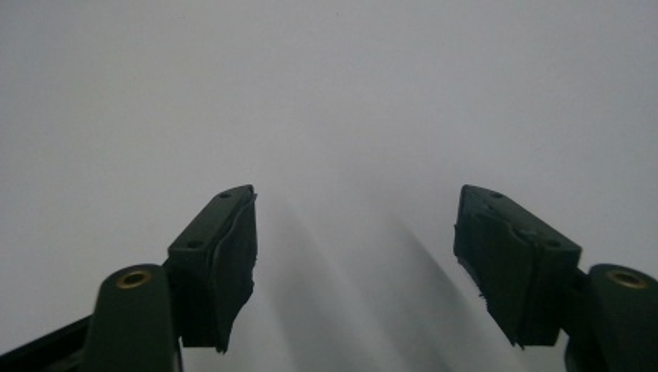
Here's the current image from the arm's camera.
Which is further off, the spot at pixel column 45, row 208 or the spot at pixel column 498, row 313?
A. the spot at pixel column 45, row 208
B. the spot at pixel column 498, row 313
A
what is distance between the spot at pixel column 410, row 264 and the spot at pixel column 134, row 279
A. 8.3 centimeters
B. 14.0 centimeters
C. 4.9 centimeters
A
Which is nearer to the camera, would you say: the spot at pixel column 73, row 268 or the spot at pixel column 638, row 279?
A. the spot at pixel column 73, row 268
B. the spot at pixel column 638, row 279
B
